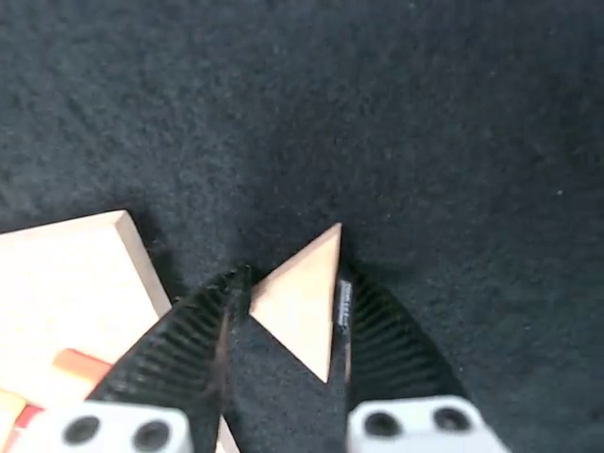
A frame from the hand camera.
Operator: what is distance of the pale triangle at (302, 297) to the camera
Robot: 11 cm
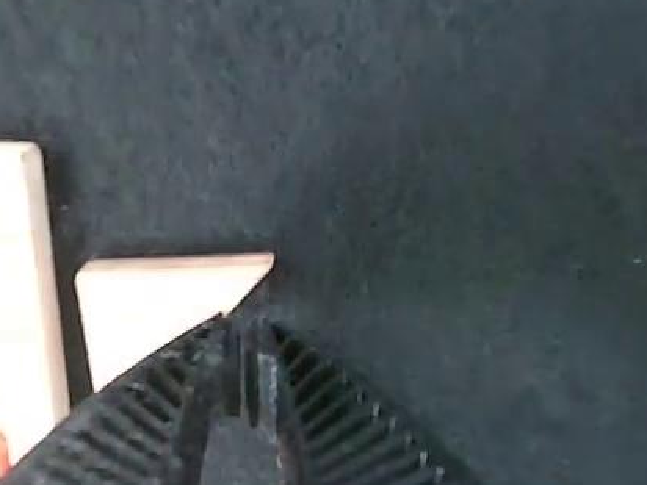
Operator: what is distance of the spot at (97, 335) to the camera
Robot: 13 cm
